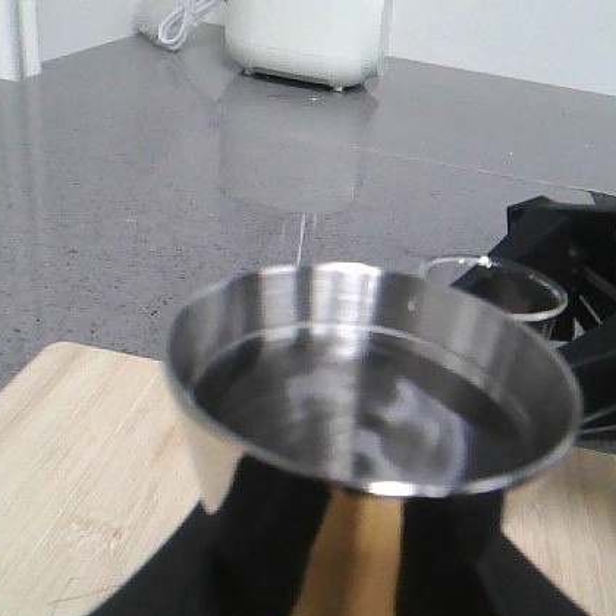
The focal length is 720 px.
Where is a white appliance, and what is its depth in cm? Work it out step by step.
Location: (329, 43)
Edge pixels: (226, 44), (386, 44)
Size in pixels = 386 - 226 = 160 px
Physical size ≈ 20.5 cm
Depth = focal length * physical size / size in pixels = 720 * 20.5 / 160 = 92.2 cm
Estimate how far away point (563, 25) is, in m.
1.155
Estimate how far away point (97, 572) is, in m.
0.226
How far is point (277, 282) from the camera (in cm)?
10.3
